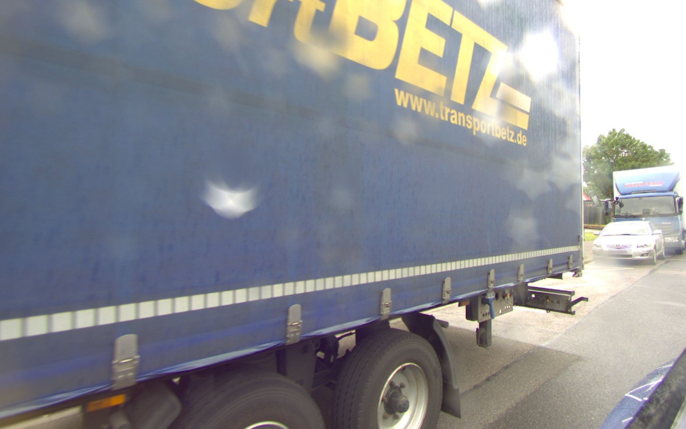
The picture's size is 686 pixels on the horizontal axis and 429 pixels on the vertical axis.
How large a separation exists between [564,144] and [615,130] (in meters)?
47.1

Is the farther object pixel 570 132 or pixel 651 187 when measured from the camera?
pixel 651 187

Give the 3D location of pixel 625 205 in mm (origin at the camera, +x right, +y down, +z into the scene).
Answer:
(13258, -422, 17333)

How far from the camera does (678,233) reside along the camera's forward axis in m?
15.0

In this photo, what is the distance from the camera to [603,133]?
1647 inches

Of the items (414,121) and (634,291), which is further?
(634,291)

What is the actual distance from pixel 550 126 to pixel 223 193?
3.27m

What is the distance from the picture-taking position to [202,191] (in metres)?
1.18

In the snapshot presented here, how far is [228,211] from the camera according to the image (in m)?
1.22

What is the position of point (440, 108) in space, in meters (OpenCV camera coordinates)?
(0.54, -0.56, 2.04)

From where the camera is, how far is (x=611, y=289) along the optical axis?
7703mm

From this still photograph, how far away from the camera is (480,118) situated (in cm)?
260

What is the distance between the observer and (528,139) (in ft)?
10.1

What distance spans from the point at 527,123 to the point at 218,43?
108 inches

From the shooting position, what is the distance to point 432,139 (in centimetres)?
222

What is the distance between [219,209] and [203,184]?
9 centimetres

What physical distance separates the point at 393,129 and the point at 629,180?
64.5ft

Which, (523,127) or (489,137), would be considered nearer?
(489,137)

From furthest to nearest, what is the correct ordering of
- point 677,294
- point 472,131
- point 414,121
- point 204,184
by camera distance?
point 677,294 > point 472,131 > point 414,121 > point 204,184

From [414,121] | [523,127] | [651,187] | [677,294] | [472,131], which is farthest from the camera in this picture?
[651,187]

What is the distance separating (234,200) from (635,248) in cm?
1463

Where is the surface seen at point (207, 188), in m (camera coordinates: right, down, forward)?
(-0.48, -0.09, 1.29)

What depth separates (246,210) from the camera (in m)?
1.23
